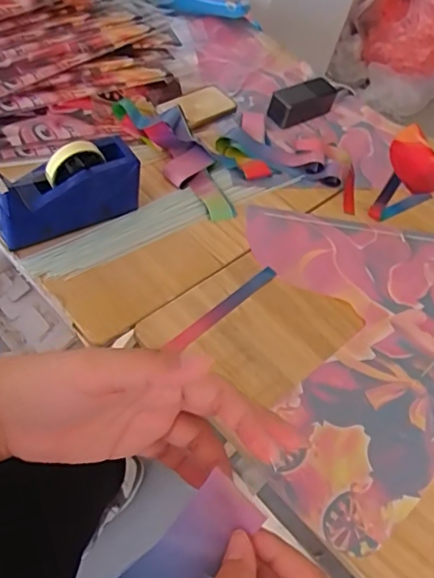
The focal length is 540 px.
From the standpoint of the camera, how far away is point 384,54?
6.446 feet

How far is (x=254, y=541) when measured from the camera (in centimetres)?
29.2

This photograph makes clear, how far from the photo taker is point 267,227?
0.86m

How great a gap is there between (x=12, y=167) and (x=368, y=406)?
631 millimetres

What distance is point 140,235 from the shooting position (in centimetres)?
79.9

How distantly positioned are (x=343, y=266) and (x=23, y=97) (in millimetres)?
570

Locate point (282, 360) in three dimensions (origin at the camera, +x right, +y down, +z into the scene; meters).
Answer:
(0.087, 0.097, 0.718)

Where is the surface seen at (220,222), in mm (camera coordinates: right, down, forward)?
(5, -101, 843)

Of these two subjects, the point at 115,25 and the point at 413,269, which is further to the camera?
the point at 115,25

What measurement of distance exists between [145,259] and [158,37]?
48.4 centimetres

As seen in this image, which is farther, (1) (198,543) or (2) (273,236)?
(2) (273,236)

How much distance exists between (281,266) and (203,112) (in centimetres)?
35.0

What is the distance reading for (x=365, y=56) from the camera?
6.580ft

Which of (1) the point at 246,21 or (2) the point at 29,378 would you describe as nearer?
(2) the point at 29,378

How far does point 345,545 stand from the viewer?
58.6 cm

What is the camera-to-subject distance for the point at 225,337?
2.366ft

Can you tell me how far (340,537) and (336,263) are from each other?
40.8cm

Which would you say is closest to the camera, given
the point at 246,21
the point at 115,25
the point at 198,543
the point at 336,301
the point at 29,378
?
the point at 29,378

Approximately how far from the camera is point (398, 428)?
69.0cm

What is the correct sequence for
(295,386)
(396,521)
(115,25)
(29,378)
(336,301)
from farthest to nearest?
(115,25) → (336,301) → (295,386) → (396,521) → (29,378)

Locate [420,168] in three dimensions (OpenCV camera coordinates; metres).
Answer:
(0.370, -0.217, 1.005)

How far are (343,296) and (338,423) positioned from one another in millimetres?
203

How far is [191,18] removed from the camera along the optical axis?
44.78 inches
